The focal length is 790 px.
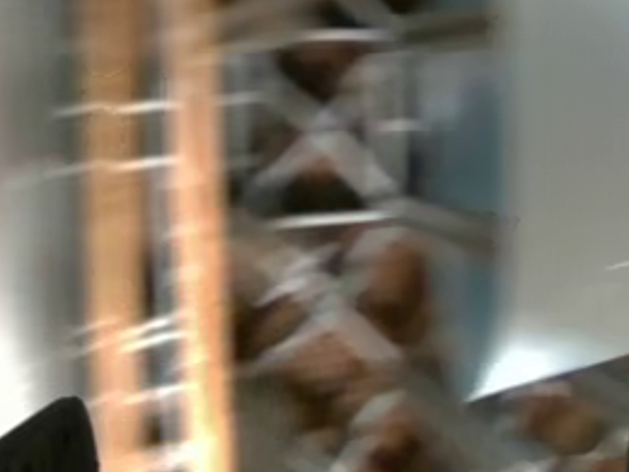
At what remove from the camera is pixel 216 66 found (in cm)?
22.6

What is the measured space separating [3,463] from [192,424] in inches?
6.48

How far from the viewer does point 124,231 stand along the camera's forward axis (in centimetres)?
22.7

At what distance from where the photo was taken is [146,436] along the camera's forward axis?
241 millimetres

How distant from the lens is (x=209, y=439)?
9.29 inches

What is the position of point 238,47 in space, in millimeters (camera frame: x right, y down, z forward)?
(-22, -55, 226)

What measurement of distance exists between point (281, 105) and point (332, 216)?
0.04m

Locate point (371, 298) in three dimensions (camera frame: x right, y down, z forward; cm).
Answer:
(1.9, 2.1, 26.4)

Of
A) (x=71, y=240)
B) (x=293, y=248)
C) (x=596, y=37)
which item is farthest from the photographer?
(x=293, y=248)

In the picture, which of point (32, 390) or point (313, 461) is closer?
point (32, 390)

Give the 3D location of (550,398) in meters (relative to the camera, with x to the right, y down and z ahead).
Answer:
(0.087, 0.059, 0.289)

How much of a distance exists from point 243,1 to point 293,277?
0.282 feet

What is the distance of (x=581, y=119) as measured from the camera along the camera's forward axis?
0.13m

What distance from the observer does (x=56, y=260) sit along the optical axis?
227 millimetres

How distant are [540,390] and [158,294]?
144mm

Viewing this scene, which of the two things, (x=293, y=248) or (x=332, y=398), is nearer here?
(x=293, y=248)

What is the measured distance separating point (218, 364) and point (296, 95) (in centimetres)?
8.2

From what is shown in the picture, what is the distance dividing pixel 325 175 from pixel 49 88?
84 mm

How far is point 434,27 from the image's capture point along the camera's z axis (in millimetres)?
230

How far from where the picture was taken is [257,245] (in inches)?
9.75

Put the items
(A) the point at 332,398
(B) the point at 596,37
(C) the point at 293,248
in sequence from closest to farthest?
(B) the point at 596,37 < (C) the point at 293,248 < (A) the point at 332,398

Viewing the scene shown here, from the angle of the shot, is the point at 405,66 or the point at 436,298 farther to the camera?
the point at 436,298

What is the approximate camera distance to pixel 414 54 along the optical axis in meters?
0.24
